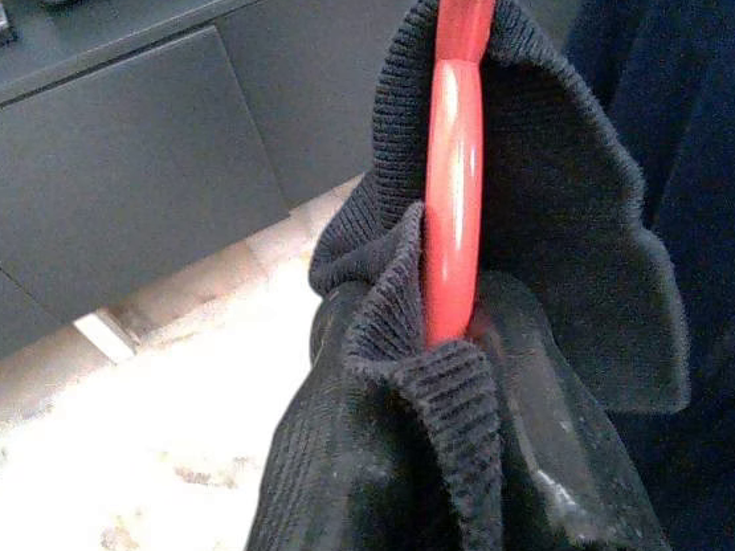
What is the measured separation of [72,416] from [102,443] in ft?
0.30

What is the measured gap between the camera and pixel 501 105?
0.08 metres

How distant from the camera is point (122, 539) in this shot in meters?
0.81

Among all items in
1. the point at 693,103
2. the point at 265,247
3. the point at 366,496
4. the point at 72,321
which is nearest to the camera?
the point at 366,496

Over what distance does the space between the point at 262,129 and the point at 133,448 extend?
564 mm

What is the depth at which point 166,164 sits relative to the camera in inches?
27.56

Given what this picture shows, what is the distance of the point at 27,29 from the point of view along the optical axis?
25.17 inches

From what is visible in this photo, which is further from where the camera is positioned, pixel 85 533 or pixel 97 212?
pixel 85 533

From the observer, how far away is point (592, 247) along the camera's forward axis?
0.314ft

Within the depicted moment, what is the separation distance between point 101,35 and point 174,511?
25.99 inches

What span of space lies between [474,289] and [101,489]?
3.131 feet

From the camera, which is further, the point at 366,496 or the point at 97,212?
the point at 97,212

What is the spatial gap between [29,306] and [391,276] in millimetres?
826

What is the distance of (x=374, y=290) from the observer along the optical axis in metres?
0.07

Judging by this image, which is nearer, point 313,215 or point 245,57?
point 245,57

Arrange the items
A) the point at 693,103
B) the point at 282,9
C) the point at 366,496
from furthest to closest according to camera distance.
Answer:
the point at 282,9 → the point at 693,103 → the point at 366,496

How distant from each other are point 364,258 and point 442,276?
0.02m

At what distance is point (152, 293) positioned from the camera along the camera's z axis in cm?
109.6

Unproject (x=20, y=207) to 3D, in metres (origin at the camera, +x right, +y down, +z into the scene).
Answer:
(-0.412, -0.081, 0.649)

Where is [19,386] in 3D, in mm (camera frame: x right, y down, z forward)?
(-643, 204, 1011)

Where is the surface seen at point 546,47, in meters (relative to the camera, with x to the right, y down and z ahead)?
(0.025, -0.032, 0.074)

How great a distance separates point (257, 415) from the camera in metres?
0.89

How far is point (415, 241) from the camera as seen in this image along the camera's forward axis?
0.239 feet
